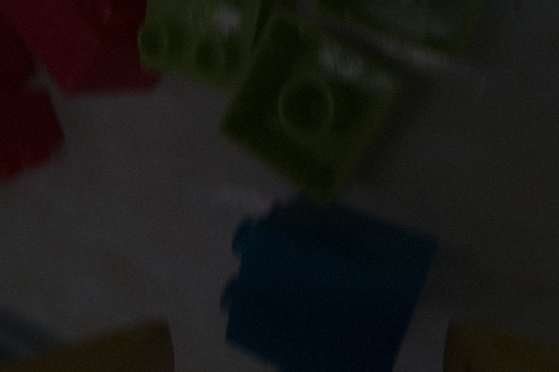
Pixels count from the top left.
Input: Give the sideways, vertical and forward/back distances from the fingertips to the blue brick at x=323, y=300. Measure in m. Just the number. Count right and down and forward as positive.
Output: [0.003, -0.006, 0.006]
